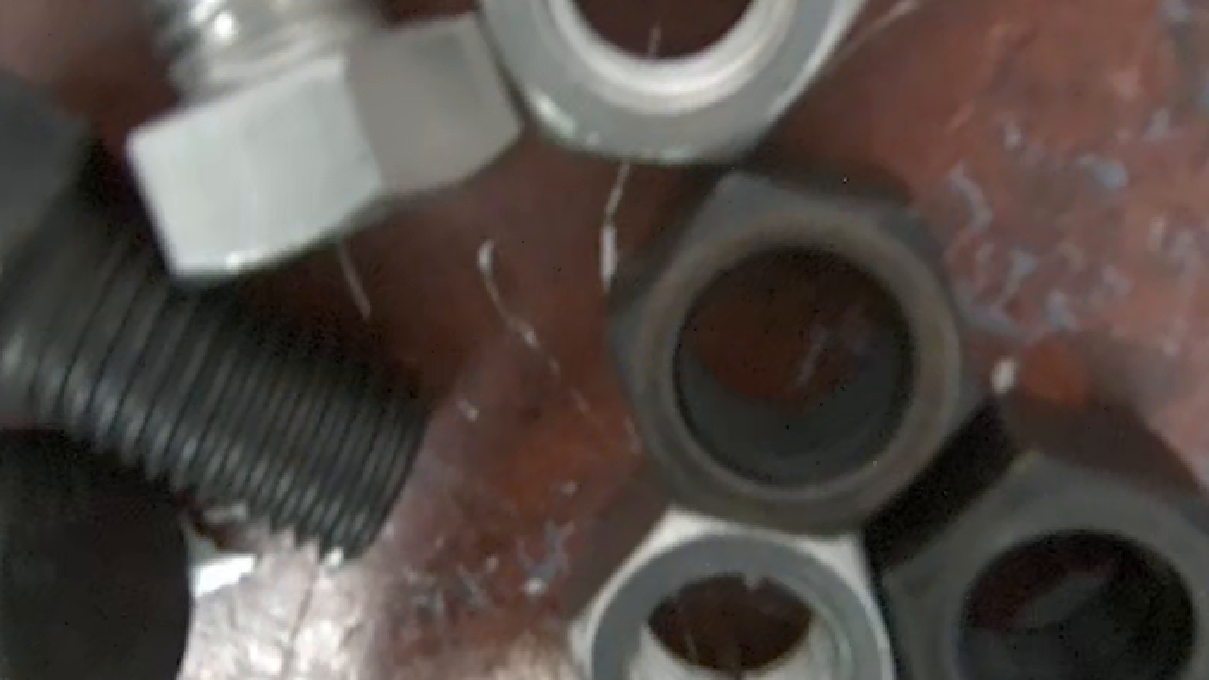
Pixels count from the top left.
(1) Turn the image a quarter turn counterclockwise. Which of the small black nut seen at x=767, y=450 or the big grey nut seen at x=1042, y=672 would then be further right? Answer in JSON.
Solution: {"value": "the big grey nut"}
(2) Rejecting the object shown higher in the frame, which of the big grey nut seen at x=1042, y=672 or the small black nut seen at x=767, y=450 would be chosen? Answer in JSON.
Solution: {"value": "the big grey nut"}
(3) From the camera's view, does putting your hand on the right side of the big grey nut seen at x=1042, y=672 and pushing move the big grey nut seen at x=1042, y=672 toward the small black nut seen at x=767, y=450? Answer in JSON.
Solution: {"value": "yes"}
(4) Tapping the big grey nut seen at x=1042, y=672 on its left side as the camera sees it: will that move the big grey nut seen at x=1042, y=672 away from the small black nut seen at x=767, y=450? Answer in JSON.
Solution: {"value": "yes"}
